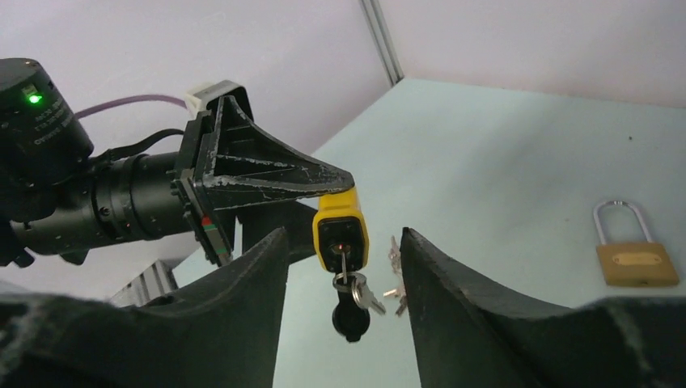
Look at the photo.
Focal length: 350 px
Q: Would cropping away the right half of this picture keep the padlock in view?
A: no
Q: If the padlock were nudged toward the picture's centre line, which way would it travel, right or left?
A: left
Q: Relative to the padlock, does the silver key @ (365, 299) belong to the background or the foreground of the shot?
A: the foreground
Q: If the camera faces along -z, as in OpenGL, which would have the smaller z coordinate, the silver key @ (365, 299) or the padlock?
A: the padlock
